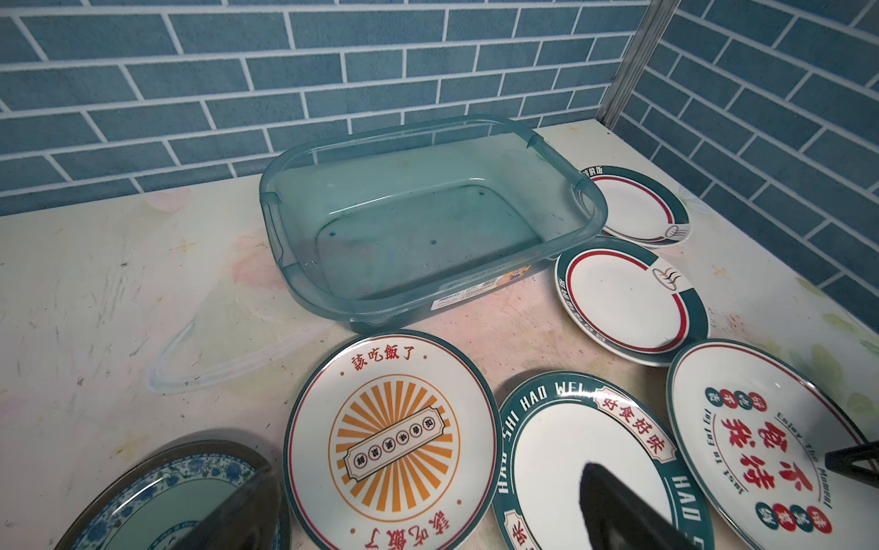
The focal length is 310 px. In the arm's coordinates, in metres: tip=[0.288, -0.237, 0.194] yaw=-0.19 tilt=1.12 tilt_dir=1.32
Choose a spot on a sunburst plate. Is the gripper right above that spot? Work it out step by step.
Sunburst plate: at (395, 438)
Spot straight below the gripper: (403, 515)
Gap right in the picture: about -0.009 m
Gap up in the picture: about 0.053 m
Picture right, in the arm's axes = (cos(yaw), sin(yaw)) = (cos(-0.19), sin(-0.19)) = (0.982, -0.189)
Picture up, in the arm's axes = (-sin(yaw), cos(yaw)) = (0.189, 0.982)
Move = gap right * picture right + gap up * picture up = -0.009 * (0.982, -0.189) + 0.053 * (0.189, 0.982) = (0.001, 0.054) m
Goal = tip + move = (0.288, -0.237) + (0.001, 0.054) = (0.289, -0.183) m
Length of the move = sqrt(0.001^2 + 0.054^2) = 0.054 m
Lined up (within 0.02 m)? 0.054 >= 0.02, so no
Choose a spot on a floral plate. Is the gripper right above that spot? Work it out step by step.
Floral plate: at (142, 494)
Spot straight below the gripper: (403, 515)
Gap right in the picture: about -0.200 m
Gap up in the picture: about 0.011 m
Picture right, in the arm's axes = (cos(yaw), sin(yaw)) = (cos(-0.19), sin(-0.19)) = (0.982, -0.189)
Picture up, in the arm's axes = (-sin(yaw), cos(yaw)) = (0.189, 0.982)
Move = gap right * picture right + gap up * picture up = -0.200 * (0.982, -0.189) + 0.011 * (0.189, 0.982) = (-0.194, 0.049) m
Goal = tip + move = (0.288, -0.237) + (-0.194, 0.049) = (0.094, -0.188) m
Length of the move = sqrt((-0.194)^2 + 0.049^2) = 0.200 m
Lined up (within 0.02 m)? 0.200 >= 0.02, so no
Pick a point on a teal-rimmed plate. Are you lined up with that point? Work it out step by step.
Teal-rimmed plate: at (546, 442)
Spot straight below the gripper: (403, 515)
Gap right in the picture: about 0.130 m
Gap up in the picture: about 0.054 m
Picture right, in the arm's axes = (cos(yaw), sin(yaw)) = (cos(-0.19), sin(-0.19)) = (0.982, -0.189)
Picture up, in the arm's axes = (-sin(yaw), cos(yaw)) = (0.189, 0.982)
Move = gap right * picture right + gap up * picture up = 0.130 * (0.982, -0.189) + 0.054 * (0.189, 0.982) = (0.138, 0.028) m
Goal = tip + move = (0.288, -0.237) + (0.138, 0.028) = (0.426, -0.209) m
Length of the move = sqrt(0.138^2 + 0.028^2) = 0.141 m
Lined up (within 0.02 m)? 0.141 >= 0.02, so no
